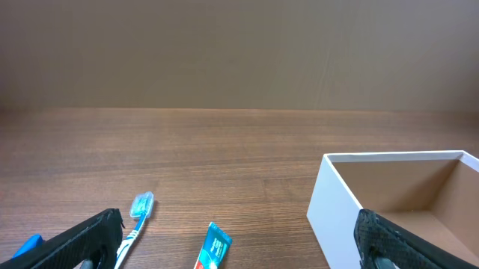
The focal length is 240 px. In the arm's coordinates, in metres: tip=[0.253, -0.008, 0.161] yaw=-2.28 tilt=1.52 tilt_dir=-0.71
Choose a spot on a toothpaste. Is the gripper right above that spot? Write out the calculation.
Toothpaste: pixel (213, 250)
Going straight down, the gripper lands: below the picture
Error right in the picture ≈ -0.019 m
Error up in the picture ≈ 0.096 m
Picture right, in the arm's axes = (cos(yaw), sin(yaw)) = (cos(-2.28), sin(-2.28)) = (-0.651, -0.759)
Picture up, in the arm's axes = (-sin(yaw), cos(yaw)) = (0.759, -0.651)
Move = error right * picture right + error up * picture up = -0.019 * (-0.651, -0.759) + 0.096 * (0.759, -0.651) = (0.085, -0.048) m
New position = tip + move = (0.253, -0.008) + (0.085, -0.048) = (0.338, -0.056) m
Distance to move = sqrt(0.085^2 + (-0.048)^2) = 0.098 m
Lined up (within 0.02 m)? 0.098 >= 0.02, so no
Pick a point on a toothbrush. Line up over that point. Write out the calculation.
Toothbrush: pixel (136, 217)
Going straight down, the gripper lands: below the picture
Error right in the picture ≈ -0.119 m
Error up in the picture ≈ 0.147 m
Picture right, in the arm's axes = (cos(yaw), sin(yaw)) = (cos(-2.28), sin(-2.28)) = (-0.651, -0.759)
Picture up, in the arm's axes = (-sin(yaw), cos(yaw)) = (0.759, -0.651)
Move = error right * picture right + error up * picture up = -0.119 * (-0.651, -0.759) + 0.147 * (0.759, -0.651) = (0.189, -0.005) m
New position = tip + move = (0.253, -0.008) + (0.189, -0.005) = (0.442, -0.013) m
Distance to move = sqrt(0.189^2 + (-0.005)^2) = 0.189 m
Lined up to begin with (within 0.02 m)? 0.189 >= 0.02, so no
